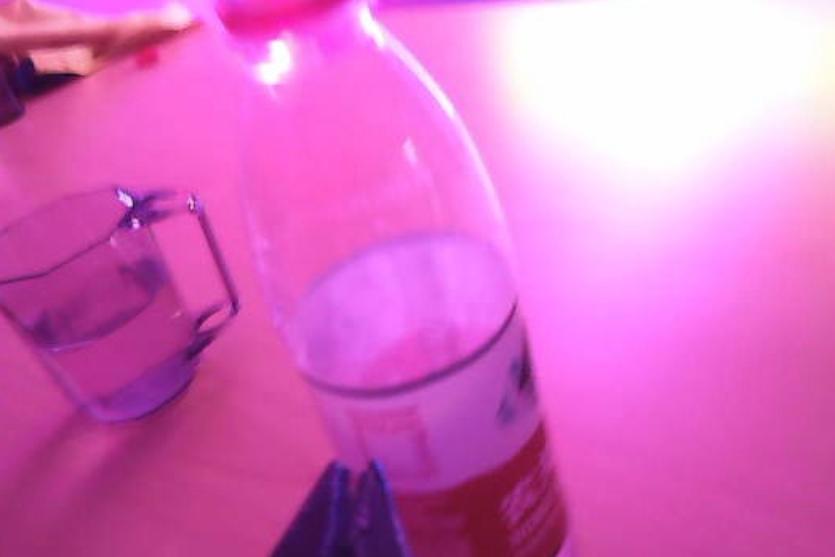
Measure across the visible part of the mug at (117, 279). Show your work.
Actual span ≈ 11.7 cm
Opposite edges: (55, 200), (193, 374)
Span in the image = √((193 - 55)² + (374 - 200)²) = 222 px
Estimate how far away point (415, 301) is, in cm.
17.1
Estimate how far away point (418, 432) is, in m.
0.183
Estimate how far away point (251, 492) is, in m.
0.325
